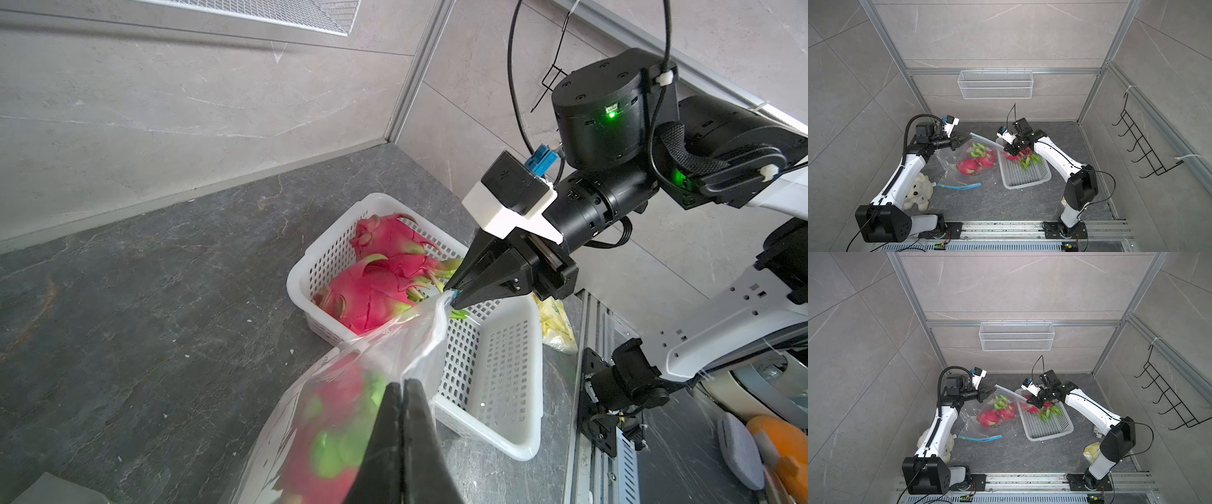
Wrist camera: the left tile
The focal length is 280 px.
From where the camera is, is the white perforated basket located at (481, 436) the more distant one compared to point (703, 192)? yep
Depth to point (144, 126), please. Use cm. Around 38.7 centimeters.
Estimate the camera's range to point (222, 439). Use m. Roughly 0.298 meters from the viewpoint.
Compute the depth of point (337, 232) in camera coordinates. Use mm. About 407 millimeters.
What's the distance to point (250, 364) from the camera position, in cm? Approximately 35.1 centimeters.
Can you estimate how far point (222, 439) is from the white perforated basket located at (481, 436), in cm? 27.5 centimeters or so.
